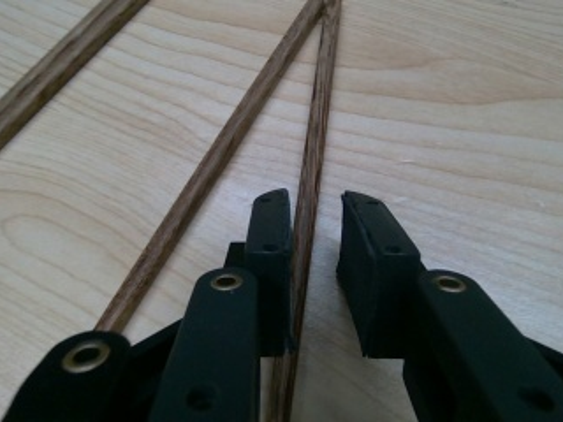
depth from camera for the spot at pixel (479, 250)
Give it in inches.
4.4in
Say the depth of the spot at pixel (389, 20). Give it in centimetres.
16.1cm
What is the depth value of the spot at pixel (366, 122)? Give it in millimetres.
136mm
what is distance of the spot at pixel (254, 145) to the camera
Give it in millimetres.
134mm
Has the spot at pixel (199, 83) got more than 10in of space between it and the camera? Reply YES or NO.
NO
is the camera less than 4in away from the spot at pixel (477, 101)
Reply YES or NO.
NO
